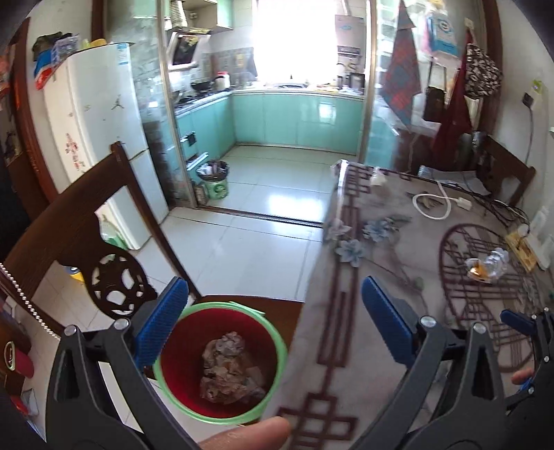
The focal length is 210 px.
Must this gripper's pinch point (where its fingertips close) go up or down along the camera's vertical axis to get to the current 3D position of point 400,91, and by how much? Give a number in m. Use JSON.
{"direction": "up", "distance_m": 0.633}

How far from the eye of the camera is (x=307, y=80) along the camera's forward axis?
2378mm

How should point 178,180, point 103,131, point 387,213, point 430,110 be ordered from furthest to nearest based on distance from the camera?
1. point 178,180
2. point 103,131
3. point 430,110
4. point 387,213

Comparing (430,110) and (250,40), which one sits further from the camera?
(250,40)

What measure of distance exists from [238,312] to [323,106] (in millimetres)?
2407

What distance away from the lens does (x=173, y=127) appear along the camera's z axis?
1.279 meters

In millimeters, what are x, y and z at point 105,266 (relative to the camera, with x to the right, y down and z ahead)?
(-370, 107, 342)

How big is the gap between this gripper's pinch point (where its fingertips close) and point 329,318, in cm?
20.5

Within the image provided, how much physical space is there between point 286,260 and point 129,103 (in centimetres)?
146.6

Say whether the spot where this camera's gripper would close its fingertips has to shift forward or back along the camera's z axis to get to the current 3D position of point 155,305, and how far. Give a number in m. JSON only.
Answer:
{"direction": "back", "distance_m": 0.054}

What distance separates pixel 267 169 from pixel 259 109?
0.862 meters

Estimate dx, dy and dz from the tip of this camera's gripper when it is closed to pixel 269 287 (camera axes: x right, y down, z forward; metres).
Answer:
(-0.034, 0.361, 1.024)

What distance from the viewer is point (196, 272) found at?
1236 mm

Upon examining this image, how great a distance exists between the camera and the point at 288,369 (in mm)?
240

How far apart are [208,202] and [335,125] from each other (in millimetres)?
1686

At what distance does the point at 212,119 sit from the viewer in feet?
6.831

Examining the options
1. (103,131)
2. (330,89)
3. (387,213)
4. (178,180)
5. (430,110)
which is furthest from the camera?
(330,89)

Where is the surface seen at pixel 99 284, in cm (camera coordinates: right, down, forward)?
(-37.4, 14.2, 31.8)

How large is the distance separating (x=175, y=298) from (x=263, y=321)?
0.996 ft

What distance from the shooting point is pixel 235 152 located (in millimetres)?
2593

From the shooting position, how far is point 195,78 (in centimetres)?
226.2

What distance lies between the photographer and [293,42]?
2111 millimetres

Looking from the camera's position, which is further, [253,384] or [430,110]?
[430,110]

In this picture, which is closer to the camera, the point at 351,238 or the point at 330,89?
the point at 351,238

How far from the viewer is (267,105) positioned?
92.37 inches

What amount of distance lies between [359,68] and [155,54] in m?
2.345

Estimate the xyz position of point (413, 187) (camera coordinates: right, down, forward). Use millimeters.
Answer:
(419, -90, 546)
